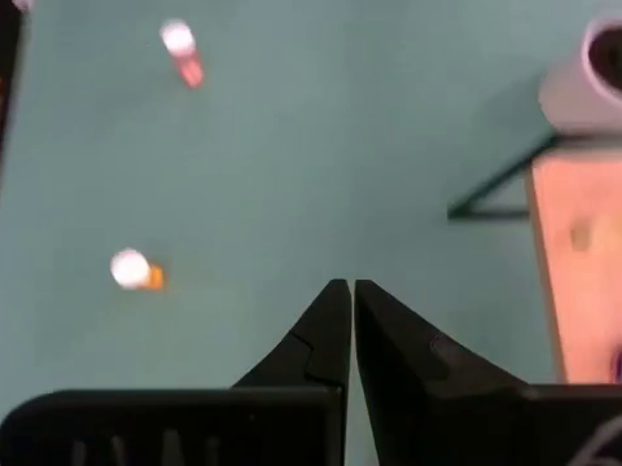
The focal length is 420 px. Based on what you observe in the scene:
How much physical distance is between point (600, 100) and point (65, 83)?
0.515 meters

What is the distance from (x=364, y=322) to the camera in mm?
91

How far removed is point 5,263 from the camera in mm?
381

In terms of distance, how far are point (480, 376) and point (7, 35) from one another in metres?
0.548

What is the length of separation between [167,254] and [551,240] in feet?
1.018

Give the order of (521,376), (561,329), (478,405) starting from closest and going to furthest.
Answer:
(478,405) < (561,329) < (521,376)

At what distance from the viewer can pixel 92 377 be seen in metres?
0.364

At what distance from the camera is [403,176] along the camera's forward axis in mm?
417

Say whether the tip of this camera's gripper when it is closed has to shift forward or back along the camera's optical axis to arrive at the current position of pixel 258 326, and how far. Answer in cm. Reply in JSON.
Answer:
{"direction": "forward", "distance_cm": 27.1}

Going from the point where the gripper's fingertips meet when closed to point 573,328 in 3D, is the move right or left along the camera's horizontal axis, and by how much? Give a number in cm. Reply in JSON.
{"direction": "right", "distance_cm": 14.3}

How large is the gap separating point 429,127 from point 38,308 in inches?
15.93

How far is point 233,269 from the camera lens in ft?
1.282

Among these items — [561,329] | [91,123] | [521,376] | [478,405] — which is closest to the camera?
[478,405]

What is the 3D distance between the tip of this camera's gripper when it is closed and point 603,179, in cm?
24.5

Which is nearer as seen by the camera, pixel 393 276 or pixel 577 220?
pixel 577 220

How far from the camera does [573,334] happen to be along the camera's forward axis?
24.5cm

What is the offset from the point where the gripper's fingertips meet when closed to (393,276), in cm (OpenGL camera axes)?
(6.4, -2.2, -28.6)

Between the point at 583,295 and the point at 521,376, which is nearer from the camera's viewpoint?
the point at 583,295

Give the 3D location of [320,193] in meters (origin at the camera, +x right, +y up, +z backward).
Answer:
(0.009, 0.038, -0.410)

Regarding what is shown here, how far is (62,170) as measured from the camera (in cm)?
40.3

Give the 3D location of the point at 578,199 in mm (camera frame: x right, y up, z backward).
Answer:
(171, 21, -265)

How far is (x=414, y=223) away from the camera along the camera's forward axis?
0.407 m

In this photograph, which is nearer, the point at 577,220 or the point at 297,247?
the point at 577,220

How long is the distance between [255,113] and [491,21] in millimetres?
280

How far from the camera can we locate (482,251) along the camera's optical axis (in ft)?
1.326

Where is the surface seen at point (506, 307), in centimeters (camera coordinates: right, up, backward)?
(18.3, -7.0, -39.3)

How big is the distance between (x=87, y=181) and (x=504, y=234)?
40.3 centimetres
